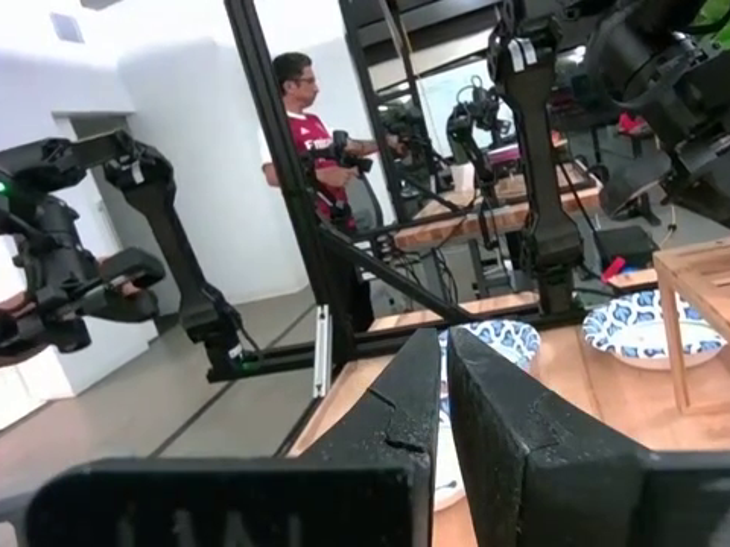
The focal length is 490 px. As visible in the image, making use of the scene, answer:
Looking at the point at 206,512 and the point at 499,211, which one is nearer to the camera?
the point at 206,512

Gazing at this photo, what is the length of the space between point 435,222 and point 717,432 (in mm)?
1633

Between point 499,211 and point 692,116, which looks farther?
point 499,211

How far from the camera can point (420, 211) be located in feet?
7.556

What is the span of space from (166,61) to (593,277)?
13.871ft

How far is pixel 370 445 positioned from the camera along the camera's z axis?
6.1cm

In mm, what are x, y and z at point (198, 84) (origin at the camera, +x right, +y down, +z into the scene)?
(-1332, -1529, 4109)

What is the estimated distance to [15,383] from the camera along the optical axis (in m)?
3.770

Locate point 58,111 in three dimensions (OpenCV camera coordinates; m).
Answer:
(-2.260, -1.202, 3.848)

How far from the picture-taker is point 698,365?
52.8 cm

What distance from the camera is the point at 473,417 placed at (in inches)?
3.07

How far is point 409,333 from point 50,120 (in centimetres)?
396.0

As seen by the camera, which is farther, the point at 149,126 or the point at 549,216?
the point at 149,126

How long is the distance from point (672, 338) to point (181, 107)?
4.391 m

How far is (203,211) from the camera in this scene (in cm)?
438.6

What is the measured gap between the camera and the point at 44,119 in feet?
12.353

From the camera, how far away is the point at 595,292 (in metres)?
0.746

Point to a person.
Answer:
(306, 129)
